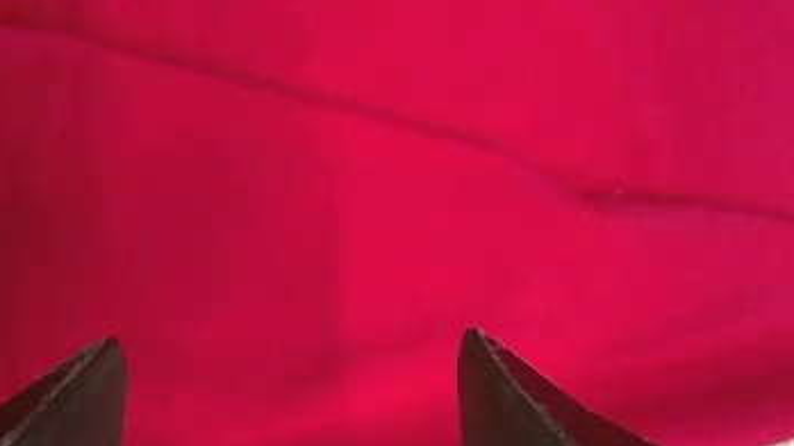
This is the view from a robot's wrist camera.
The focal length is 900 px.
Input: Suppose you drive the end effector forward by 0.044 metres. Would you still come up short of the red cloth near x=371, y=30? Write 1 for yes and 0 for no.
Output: 1
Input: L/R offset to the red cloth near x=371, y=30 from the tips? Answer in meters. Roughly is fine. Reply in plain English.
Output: 0.02 metres to the right to line up with the red cloth near x=371, y=30.
